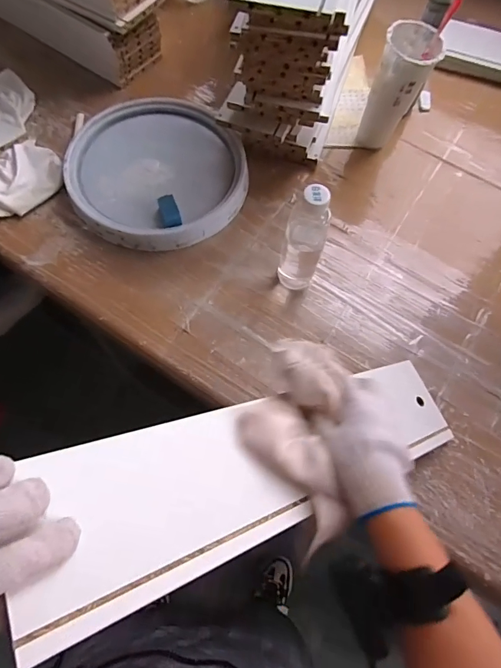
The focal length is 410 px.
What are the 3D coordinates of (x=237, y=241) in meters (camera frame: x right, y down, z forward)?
(-0.022, -0.152, 0.672)

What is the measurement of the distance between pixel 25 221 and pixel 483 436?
0.77 m

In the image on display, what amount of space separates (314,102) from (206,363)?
427mm

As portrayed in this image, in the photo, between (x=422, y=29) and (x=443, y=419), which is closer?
(x=443, y=419)

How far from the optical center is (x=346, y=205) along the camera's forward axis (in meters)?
0.83

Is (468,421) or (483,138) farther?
(483,138)

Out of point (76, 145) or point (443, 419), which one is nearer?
point (443, 419)

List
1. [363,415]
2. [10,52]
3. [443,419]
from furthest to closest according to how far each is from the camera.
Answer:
[10,52]
[443,419]
[363,415]

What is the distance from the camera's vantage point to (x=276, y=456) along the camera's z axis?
37.4 cm

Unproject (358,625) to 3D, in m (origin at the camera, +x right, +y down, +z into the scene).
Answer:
(0.092, 0.248, 0.346)

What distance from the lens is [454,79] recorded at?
89.6 cm

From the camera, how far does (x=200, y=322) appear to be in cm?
61.2

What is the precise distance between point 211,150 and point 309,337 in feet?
1.24

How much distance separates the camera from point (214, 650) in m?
0.46

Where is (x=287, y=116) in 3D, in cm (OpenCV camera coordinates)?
(5.9, -34.2, 63.9)

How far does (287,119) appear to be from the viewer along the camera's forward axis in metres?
0.64

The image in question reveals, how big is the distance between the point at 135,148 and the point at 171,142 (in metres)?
0.07

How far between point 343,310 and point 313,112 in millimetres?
308

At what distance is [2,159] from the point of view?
2.247 ft

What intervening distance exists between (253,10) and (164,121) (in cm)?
32.1

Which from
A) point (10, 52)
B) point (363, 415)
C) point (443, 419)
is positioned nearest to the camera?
point (363, 415)

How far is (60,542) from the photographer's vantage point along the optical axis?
25.9 centimetres

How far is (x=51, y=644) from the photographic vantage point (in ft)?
0.80
